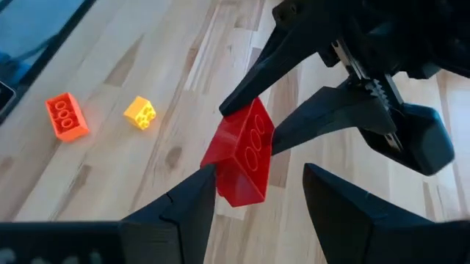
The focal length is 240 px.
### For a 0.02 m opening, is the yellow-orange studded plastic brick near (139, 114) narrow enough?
No.

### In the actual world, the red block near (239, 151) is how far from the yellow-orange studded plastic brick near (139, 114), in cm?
23.8 cm.

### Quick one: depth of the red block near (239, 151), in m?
0.117 m.

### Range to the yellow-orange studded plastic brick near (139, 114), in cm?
31.2 cm.

